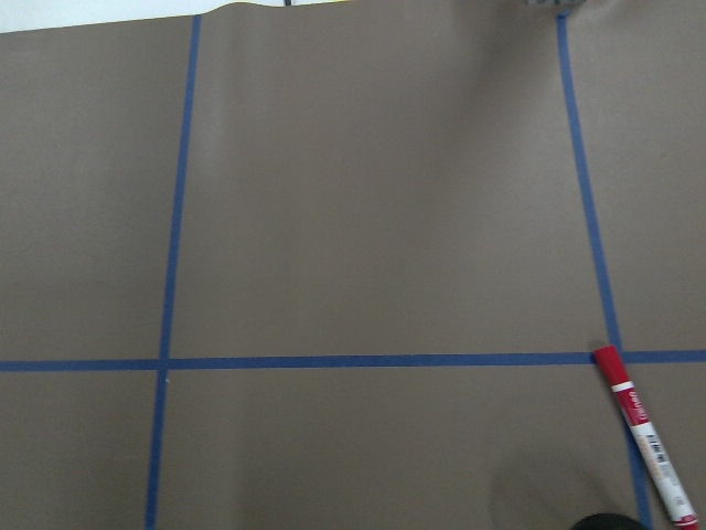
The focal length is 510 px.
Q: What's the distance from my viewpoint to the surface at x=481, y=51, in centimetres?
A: 53.4 cm.
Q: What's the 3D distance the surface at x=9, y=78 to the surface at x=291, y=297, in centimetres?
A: 44.5 cm.
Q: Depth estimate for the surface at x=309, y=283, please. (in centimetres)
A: 48.3 cm.
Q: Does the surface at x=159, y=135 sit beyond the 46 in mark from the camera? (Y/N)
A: N.
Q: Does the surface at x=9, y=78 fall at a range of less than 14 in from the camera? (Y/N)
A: N.
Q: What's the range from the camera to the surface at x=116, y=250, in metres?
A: 0.518 m.
